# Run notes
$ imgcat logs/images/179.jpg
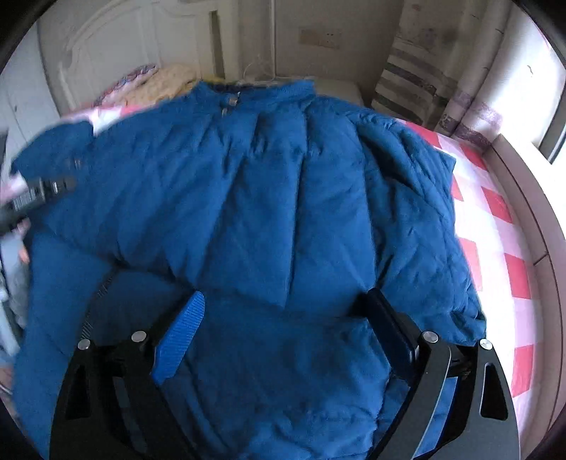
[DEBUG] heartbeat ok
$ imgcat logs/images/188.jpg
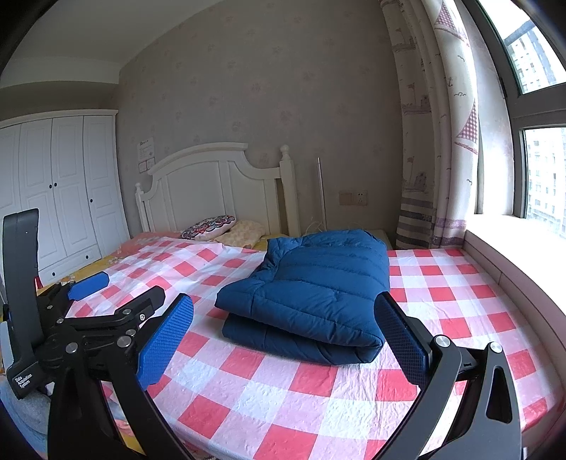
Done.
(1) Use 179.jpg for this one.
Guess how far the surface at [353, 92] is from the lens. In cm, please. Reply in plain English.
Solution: Relative to the camera, the surface at [353, 92] sits at a depth of 70 cm.
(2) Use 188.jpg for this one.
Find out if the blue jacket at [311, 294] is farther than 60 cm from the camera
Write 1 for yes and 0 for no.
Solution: 0
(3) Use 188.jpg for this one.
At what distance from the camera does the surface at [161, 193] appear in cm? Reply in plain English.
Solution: The distance from the camera to the surface at [161, 193] is 167 cm.
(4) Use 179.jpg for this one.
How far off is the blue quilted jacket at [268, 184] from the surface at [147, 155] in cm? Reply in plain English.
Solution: The distance of the surface at [147, 155] from the blue quilted jacket at [268, 184] is about 14 cm.
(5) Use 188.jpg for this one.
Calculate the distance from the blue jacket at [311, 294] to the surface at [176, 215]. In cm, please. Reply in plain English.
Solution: Between the blue jacket at [311, 294] and the surface at [176, 215], the distance is 168 cm.
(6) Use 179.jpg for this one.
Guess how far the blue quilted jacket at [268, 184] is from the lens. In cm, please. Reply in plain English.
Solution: The blue quilted jacket at [268, 184] lies at roughly 15 cm from the camera.
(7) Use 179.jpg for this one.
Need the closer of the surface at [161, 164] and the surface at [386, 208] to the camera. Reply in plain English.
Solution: Between the surface at [161, 164] and the surface at [386, 208], the one more in the foreground is the surface at [386, 208].
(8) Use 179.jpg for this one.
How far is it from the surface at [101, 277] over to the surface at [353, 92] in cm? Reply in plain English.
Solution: The distance from the surface at [101, 277] to the surface at [353, 92] is 92 cm.
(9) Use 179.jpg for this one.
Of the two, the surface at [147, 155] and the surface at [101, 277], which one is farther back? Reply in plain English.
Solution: Between the surface at [147, 155] and the surface at [101, 277], the greater distance from the camera belongs to the surface at [147, 155].
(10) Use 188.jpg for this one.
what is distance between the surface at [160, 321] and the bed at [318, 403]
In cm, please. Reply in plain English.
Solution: The straight-line distance between the surface at [160, 321] and the bed at [318, 403] is 24 cm.
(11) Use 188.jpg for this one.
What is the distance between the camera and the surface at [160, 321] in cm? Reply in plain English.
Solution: The distance between the lens and the surface at [160, 321] is 8 cm.
